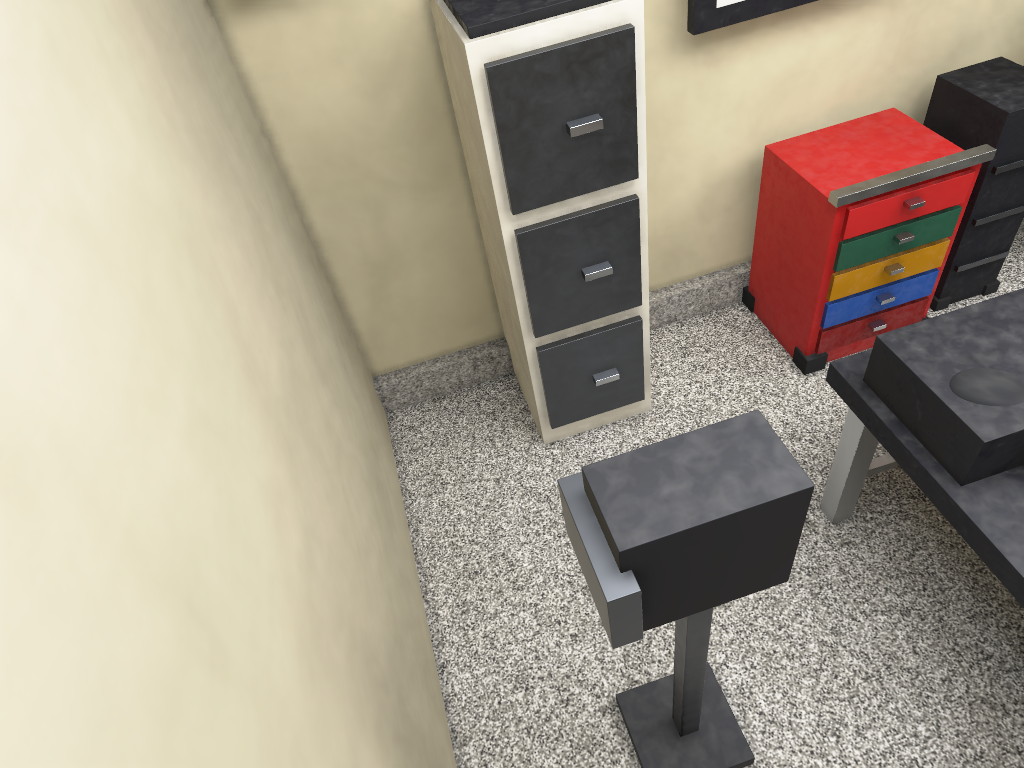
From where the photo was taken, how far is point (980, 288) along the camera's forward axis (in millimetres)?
3191

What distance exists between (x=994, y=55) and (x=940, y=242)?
3.083 ft

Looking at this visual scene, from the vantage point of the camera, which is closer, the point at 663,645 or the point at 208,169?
the point at 208,169

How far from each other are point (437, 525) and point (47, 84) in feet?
7.26

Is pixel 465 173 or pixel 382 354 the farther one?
pixel 382 354

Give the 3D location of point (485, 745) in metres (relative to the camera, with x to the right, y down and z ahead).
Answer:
(-0.085, 1.165, 2.226)

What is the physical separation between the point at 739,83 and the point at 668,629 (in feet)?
6.83

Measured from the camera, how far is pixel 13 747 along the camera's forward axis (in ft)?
1.56

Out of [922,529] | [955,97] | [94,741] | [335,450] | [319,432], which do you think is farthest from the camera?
[955,97]

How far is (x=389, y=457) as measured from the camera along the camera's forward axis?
2.94 meters

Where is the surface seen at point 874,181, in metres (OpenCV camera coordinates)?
(1.286, -0.718, 2.451)

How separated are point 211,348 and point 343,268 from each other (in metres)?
1.72

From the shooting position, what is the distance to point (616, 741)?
2.17 metres

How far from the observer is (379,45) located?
226.2 centimetres

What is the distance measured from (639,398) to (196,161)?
2.01m

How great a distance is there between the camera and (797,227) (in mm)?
2765

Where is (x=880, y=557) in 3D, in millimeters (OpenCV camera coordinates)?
(1303, 614, 2444)

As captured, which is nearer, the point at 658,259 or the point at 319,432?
the point at 319,432

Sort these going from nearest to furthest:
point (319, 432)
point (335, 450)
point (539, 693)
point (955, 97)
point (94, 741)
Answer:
point (94, 741)
point (319, 432)
point (335, 450)
point (539, 693)
point (955, 97)

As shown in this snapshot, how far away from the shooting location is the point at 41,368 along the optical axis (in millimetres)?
647

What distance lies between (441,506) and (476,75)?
170.0cm

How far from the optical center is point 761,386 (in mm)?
3056

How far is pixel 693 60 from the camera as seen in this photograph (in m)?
2.59
